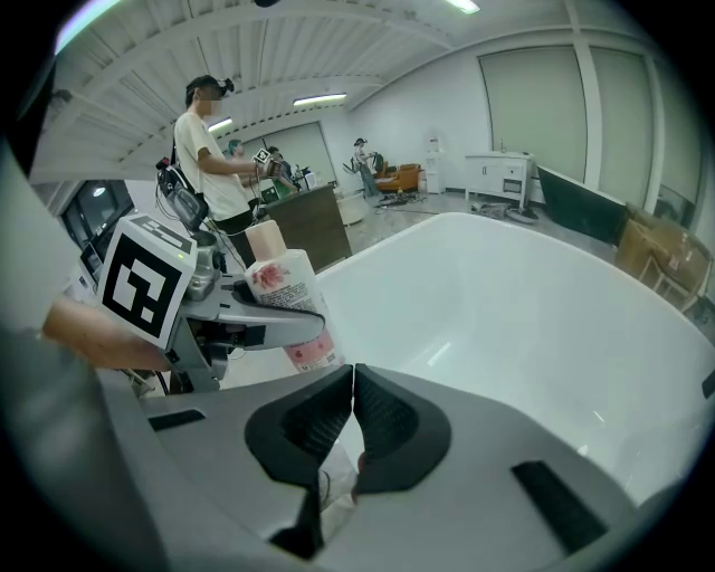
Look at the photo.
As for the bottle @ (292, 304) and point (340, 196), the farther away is point (340, 196).
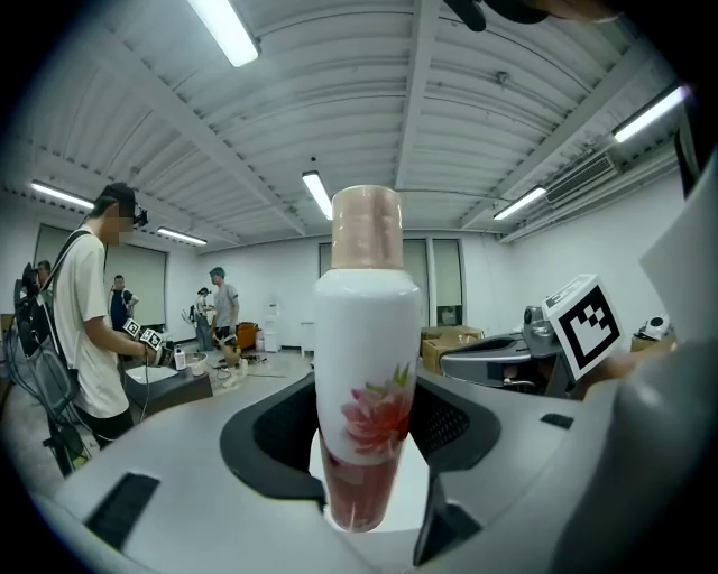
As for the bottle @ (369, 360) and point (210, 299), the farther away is point (210, 299).
